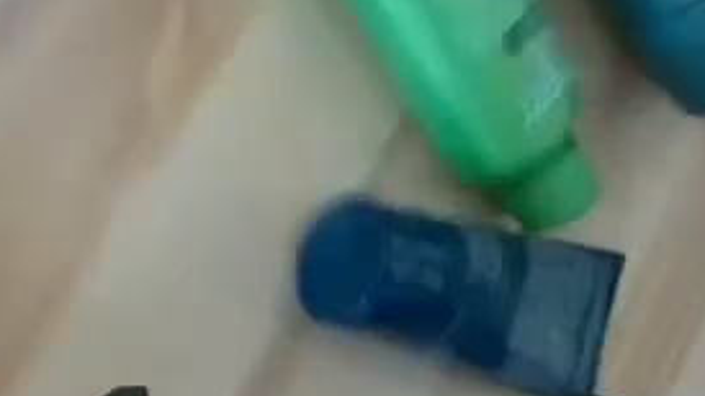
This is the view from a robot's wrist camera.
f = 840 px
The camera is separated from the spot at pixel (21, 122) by 16.0 centimeters.
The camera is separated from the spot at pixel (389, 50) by 18.6 centimeters.
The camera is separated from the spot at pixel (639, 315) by 25.0 centimeters.
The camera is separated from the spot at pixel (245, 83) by 18.5 centimeters.
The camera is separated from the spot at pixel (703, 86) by 21.7 centimeters.
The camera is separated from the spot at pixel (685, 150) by 26.0 centimeters.
